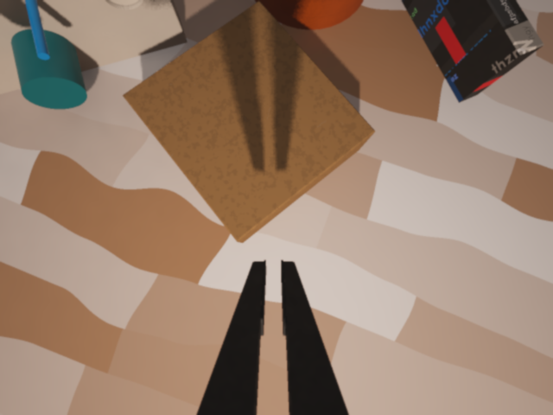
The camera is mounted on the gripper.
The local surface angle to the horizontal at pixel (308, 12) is 90°.
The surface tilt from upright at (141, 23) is 0°.
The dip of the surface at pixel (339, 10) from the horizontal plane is 90°.
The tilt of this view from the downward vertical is 8°.
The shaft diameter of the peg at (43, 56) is 5 millimetres.
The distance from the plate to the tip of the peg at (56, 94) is 31 millimetres.
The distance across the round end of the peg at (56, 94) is 31 millimetres.
